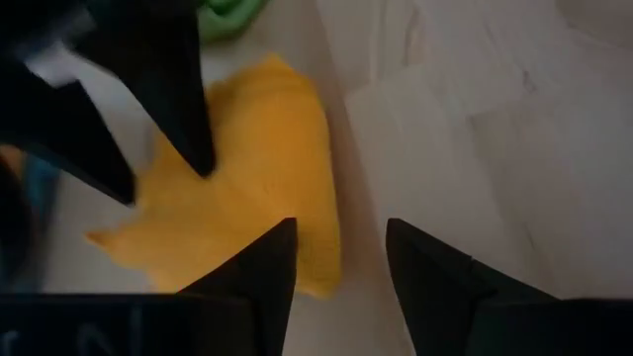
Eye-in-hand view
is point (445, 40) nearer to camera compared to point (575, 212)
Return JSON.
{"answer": false}

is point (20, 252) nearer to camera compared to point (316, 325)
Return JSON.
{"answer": false}

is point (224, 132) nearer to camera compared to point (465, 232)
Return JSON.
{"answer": false}

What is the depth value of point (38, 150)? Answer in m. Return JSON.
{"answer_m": 0.153}

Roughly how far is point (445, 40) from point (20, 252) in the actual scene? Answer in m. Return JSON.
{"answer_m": 0.309}

